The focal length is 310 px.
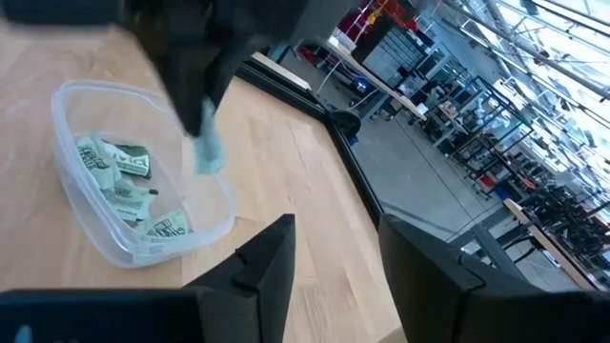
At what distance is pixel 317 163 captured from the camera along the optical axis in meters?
0.497

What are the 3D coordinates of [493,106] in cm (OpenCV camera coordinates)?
(280.7, -101.3, 459.7)

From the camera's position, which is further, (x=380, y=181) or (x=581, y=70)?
(x=581, y=70)

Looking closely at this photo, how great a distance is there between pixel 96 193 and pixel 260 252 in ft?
0.475

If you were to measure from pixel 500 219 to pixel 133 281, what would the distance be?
2619mm

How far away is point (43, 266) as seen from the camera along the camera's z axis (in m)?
0.169

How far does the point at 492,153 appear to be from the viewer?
187.52 inches

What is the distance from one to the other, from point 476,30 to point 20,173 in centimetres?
556.0

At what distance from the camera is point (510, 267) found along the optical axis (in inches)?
84.02

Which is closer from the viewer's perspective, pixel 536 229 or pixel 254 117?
pixel 254 117

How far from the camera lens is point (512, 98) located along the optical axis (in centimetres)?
449.8

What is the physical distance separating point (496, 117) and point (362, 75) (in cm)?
323.3

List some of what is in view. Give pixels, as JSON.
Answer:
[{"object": "packet", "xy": [207, 151]}, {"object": "bin", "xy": [66, 105]}]

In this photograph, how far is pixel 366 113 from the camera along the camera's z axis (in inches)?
125.29

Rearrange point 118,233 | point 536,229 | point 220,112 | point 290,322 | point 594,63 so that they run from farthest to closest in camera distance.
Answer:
point 594,63 → point 536,229 → point 220,112 → point 290,322 → point 118,233

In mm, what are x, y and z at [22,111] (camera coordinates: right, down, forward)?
(-208, -45, 223)

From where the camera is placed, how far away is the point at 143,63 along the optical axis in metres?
0.366

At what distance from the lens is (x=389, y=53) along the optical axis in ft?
7.854
